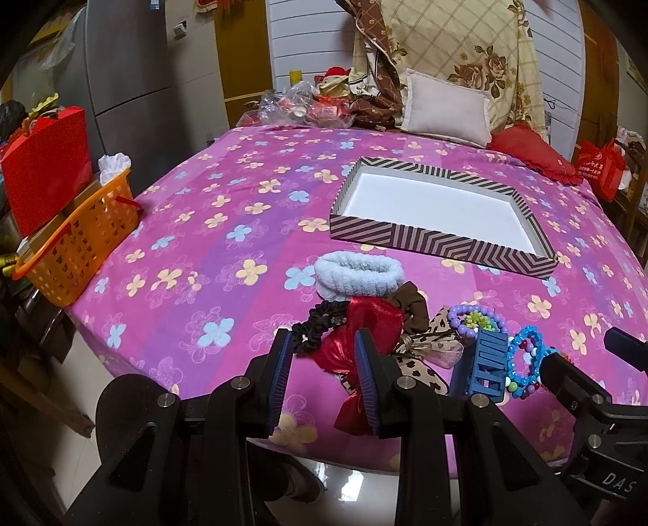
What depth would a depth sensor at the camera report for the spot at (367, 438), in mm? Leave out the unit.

159

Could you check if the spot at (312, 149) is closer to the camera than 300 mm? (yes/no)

no

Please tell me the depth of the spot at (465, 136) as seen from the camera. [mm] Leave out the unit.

793

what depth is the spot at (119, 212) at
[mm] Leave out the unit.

348

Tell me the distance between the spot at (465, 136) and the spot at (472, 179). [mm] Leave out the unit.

618

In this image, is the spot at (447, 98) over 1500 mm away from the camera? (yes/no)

no

